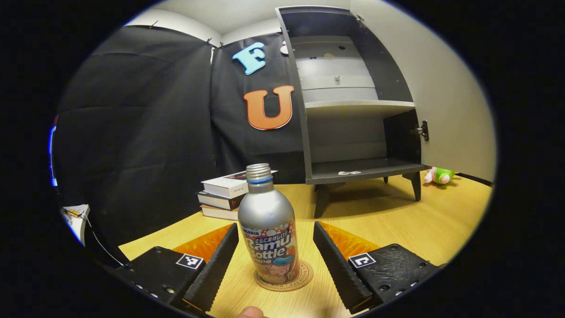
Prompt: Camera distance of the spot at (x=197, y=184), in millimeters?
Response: Maybe 773 mm.

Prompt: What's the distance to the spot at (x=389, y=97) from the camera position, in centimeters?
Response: Roughly 42 cm.

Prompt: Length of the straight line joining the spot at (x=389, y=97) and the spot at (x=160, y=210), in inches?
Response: I'd say 48 in.

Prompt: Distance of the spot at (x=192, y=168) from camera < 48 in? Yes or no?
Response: yes

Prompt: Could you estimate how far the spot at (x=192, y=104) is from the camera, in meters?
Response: Around 0.75 m.

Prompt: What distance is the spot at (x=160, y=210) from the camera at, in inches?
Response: Around 22 in.

